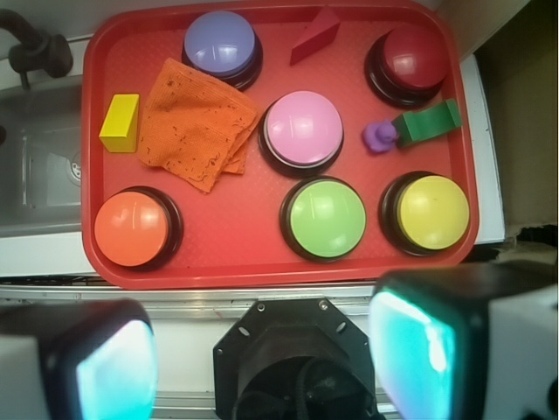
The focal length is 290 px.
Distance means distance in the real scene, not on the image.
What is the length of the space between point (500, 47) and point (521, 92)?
0.211ft

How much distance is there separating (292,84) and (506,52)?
25.0 cm

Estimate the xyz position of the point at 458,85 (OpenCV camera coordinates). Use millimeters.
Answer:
(206, -138, 292)

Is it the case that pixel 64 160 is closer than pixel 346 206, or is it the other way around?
pixel 346 206

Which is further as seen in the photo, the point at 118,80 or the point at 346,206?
the point at 118,80

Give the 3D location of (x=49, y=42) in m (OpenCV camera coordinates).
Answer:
(-0.235, -0.187, 0.285)

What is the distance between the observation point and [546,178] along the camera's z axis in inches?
10.24

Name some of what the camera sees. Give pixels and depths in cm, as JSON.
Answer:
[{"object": "red tray", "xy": [217, 258], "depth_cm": 29.8}, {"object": "dark-red dome button", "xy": [412, 58], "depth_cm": 27.7}, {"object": "blue-violet button", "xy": [221, 46], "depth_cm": 27.9}, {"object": "small red pyramid block", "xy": [315, 36], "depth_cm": 28.7}]

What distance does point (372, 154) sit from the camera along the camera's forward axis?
1.000 feet

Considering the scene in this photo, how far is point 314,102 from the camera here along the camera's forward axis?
0.909 ft

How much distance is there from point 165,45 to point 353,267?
12.51 inches

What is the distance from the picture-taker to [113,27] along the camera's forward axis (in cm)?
30.5

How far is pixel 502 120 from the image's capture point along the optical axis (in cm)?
30.8

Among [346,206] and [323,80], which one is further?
[323,80]

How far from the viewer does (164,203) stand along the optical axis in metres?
0.284

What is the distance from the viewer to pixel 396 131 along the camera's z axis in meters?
0.282

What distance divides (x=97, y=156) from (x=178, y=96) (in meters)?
0.117

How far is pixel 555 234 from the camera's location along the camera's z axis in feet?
0.838
